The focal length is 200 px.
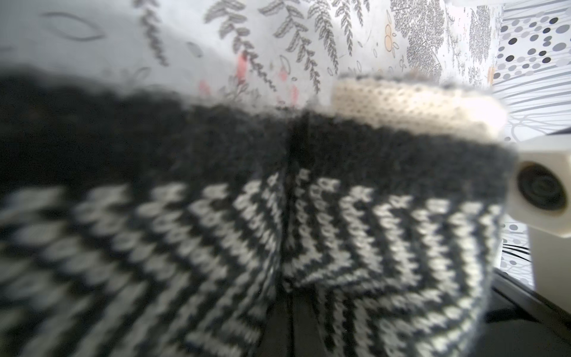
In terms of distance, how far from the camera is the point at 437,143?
5.0 cm

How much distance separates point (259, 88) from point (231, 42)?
0.060ft

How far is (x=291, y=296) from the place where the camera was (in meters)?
0.079

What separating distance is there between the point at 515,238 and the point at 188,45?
707 mm

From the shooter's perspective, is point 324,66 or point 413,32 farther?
point 413,32

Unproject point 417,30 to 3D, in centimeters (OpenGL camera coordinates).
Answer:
(11.5, 12.4, -17.8)

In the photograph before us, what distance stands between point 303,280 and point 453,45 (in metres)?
0.323

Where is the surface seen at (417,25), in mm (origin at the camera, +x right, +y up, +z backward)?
(115, 128, -178)

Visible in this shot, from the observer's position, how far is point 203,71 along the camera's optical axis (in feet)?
0.235

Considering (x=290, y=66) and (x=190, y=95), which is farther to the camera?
(x=290, y=66)

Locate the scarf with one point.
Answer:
(216, 231)

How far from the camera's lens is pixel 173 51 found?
0.215 feet

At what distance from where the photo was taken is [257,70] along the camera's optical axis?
0.085 meters

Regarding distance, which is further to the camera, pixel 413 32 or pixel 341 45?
pixel 413 32

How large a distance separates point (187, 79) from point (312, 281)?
0.266 ft

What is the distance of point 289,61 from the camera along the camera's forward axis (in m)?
0.095

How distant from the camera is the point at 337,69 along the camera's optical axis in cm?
11.7

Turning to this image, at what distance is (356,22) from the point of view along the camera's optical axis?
123 mm
